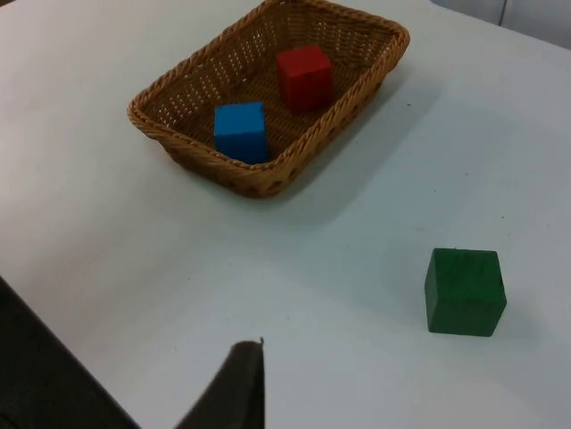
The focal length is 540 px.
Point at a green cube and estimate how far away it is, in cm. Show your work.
Location: (464, 290)
Edges: (463, 334), (467, 249)
Apparent size = √((467 - 463)² + (334 - 249)²) = 85 px
Physical size ≈ 6.7 cm
Distance = focal length × physical size / apparent size = 540 × 6.7 / 85 = 42.6 cm
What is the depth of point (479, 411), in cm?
39.4
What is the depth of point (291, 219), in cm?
52.4
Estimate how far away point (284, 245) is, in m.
0.504
